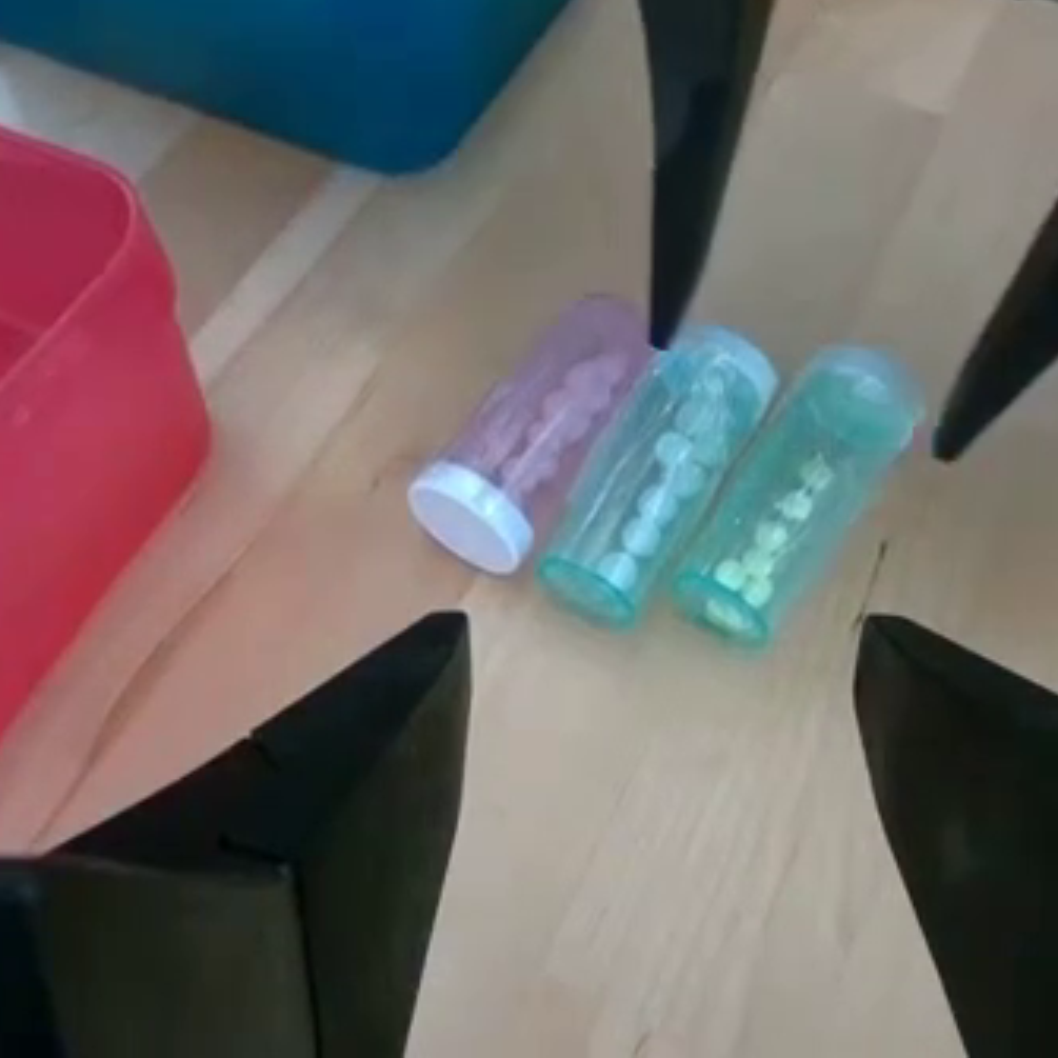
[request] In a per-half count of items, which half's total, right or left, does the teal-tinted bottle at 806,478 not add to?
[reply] Left
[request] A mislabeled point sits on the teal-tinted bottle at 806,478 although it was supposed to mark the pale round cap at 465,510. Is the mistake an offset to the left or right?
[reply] Right
